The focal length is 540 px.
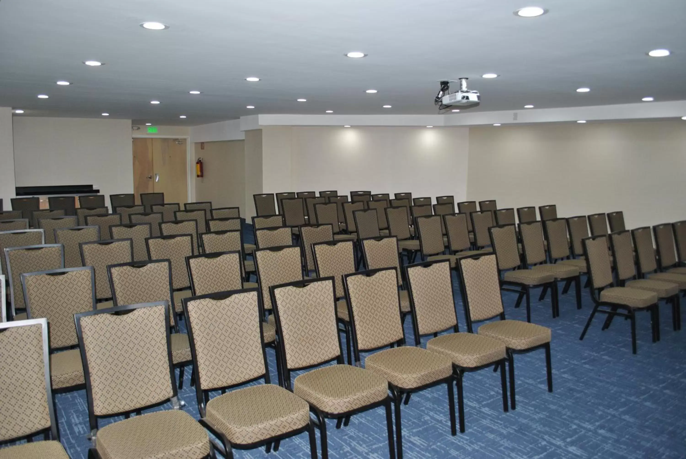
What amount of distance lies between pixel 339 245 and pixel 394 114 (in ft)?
26.6

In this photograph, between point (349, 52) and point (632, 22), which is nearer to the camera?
point (632, 22)

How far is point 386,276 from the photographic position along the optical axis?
3.91m

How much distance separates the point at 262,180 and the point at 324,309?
10.3m

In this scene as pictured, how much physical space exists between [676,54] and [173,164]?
15755 millimetres

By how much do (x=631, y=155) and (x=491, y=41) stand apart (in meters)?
8.19

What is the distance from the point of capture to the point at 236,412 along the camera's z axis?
2791mm

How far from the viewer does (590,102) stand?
9.68 metres

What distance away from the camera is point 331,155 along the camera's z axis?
568 inches

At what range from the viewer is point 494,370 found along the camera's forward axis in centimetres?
463

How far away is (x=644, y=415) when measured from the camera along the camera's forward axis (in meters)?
3.88

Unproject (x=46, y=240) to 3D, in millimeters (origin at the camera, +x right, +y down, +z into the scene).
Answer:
(-3585, 134, 6543)

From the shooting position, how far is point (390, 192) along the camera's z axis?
1470 centimetres

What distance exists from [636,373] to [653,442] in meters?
1.30

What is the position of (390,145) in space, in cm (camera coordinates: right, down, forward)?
(128, -225, 1456)

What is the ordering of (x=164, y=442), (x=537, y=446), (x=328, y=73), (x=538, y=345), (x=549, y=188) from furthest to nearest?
(x=549, y=188) > (x=328, y=73) > (x=538, y=345) > (x=537, y=446) > (x=164, y=442)

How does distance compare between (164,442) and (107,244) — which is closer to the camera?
(164,442)

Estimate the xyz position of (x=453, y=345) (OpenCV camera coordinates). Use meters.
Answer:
(0.78, 0.82, 3.82)

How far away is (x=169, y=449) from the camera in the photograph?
2438mm

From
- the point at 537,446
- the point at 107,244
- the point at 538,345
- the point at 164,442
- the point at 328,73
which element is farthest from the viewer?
the point at 328,73

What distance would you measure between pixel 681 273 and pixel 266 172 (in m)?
9.40

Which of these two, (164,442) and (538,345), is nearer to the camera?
(164,442)

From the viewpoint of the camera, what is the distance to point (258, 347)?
3260 mm
